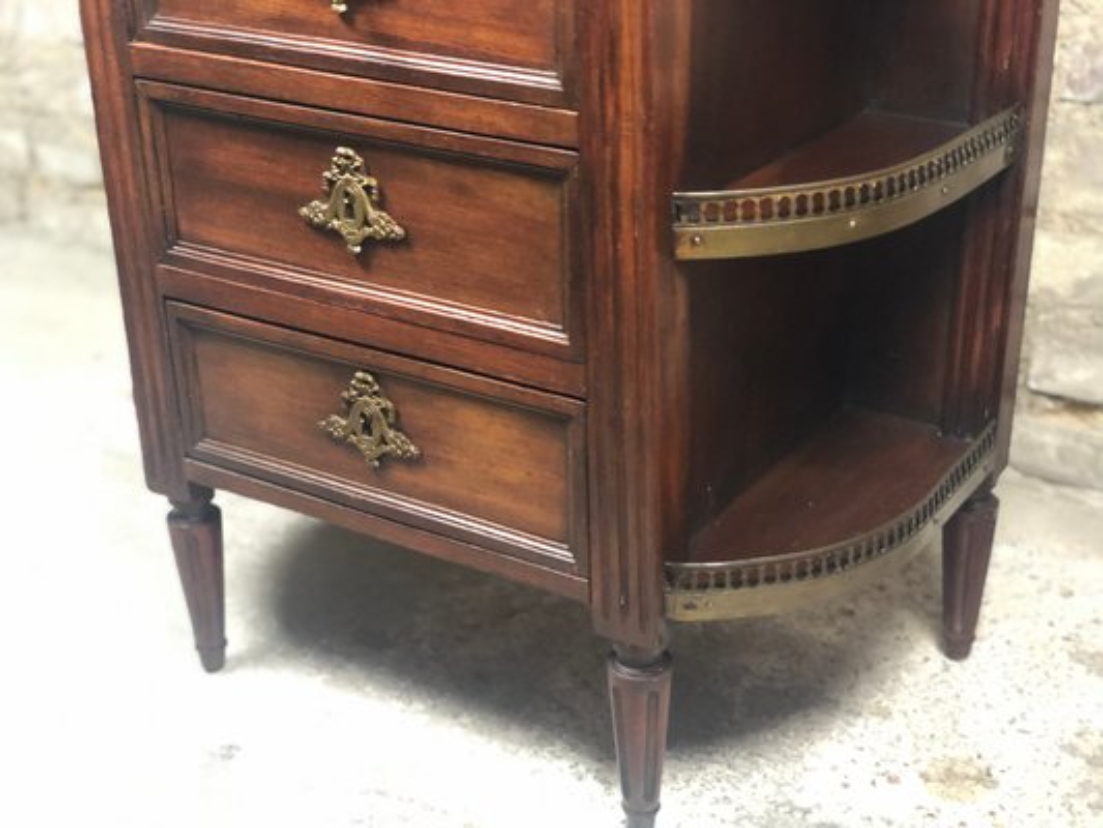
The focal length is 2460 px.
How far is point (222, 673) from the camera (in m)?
2.255
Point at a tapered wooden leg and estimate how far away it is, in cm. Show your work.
Pixel: (201, 574)
Edges: (193, 499), (214, 671)
Size in pixels = sqrt((214 - 193)^2 + (671 - 499)^2) = 173 px
Physical size: about 15.4 cm
Distance = focal length * physical size / size in pixels = 2460 * 15.4 / 173 = 219.0 cm
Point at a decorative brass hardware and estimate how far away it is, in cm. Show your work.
Pixel: (845, 199)
Edges: (675, 245), (1015, 154)
Size in pixels = sqrt((1015 - 675)^2 + (245 - 154)^2) = 352 px
Physical size: about 26.4 cm
Distance = focal length * physical size / size in pixels = 2460 * 26.4 / 352 = 184.5 cm
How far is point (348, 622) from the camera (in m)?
2.329
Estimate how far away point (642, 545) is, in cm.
189.1
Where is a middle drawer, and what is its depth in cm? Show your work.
Pixel: (363, 191)
Edges: (147, 154), (578, 270)
Size in pixels = sqrt((578 - 147)^2 + (270 - 154)^2) = 446 px
Physical size: about 34.9 cm
Distance = focal length * physical size / size in pixels = 2460 * 34.9 / 446 = 192.5 cm
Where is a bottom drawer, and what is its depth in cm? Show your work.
Pixel: (388, 435)
Edges: (176, 365), (582, 501)
Size in pixels = sqrt((582 - 176)^2 + (501 - 365)^2) = 428 px
Physical size: about 34.8 cm
Distance = focal length * physical size / size in pixels = 2460 * 34.8 / 428 = 200.0 cm
